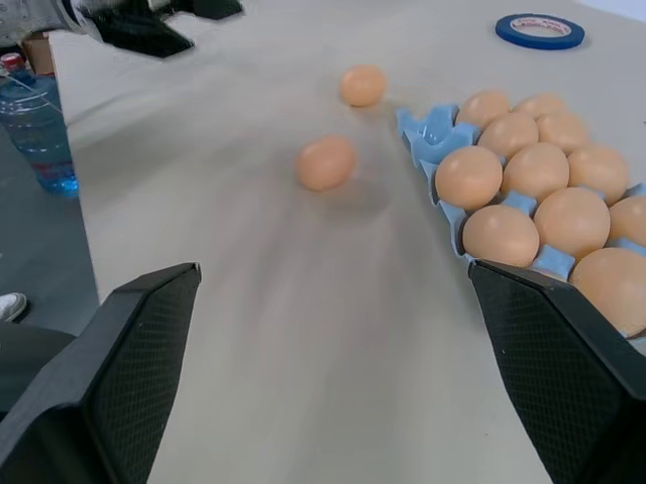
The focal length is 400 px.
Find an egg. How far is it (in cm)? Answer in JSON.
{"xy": [469, 173], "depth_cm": 24.5}
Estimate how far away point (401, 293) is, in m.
0.241
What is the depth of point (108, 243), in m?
0.278
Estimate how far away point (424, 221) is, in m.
0.285
